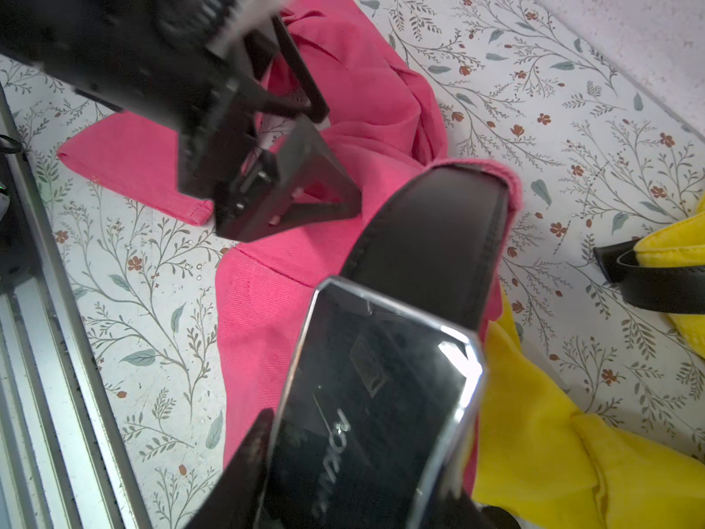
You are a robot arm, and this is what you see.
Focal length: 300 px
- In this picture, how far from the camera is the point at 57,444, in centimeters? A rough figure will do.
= 26
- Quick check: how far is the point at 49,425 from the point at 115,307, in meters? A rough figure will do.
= 0.11
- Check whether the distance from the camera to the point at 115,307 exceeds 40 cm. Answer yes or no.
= no
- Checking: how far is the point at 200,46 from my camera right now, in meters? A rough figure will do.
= 0.12
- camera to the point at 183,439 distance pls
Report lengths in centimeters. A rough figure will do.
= 26
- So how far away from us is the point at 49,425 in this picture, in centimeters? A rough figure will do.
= 26
